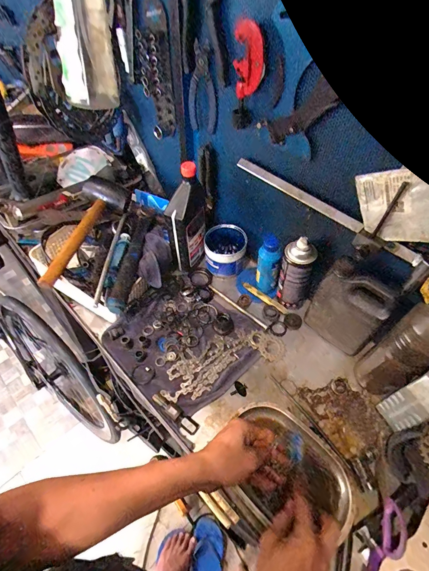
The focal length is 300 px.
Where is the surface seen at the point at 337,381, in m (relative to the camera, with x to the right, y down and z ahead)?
(0.241, 0.188, 0.598)

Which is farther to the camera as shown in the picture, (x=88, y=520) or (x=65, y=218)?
(x=65, y=218)

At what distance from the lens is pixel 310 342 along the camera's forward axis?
2.146 ft

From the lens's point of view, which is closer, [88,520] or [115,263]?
[88,520]

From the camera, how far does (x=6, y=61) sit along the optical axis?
1074mm

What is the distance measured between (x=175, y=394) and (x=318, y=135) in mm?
511

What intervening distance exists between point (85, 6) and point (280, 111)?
0.976ft

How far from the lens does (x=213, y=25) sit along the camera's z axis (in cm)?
50.4

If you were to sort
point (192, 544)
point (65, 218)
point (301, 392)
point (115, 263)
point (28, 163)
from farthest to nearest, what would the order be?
point (192, 544) → point (28, 163) → point (65, 218) → point (115, 263) → point (301, 392)

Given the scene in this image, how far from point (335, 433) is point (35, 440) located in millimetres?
1362

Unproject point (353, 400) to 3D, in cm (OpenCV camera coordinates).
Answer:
(26.3, 21.7, 57.4)

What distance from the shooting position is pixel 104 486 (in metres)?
0.359

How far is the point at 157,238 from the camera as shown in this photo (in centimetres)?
73.0

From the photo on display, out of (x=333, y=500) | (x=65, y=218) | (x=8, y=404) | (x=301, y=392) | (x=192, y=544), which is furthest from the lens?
(x=8, y=404)

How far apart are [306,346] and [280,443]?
23.7 centimetres

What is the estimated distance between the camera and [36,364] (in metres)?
1.115

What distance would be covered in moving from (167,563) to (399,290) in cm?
113.9

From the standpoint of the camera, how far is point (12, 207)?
694 mm

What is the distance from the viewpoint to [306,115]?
0.476 m

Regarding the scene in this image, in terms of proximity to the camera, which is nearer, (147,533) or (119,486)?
(119,486)

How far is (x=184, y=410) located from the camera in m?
0.553

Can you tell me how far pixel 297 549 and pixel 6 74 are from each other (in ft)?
4.935

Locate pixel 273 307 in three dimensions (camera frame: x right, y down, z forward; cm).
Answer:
(13.5, 5.0, 69.8)
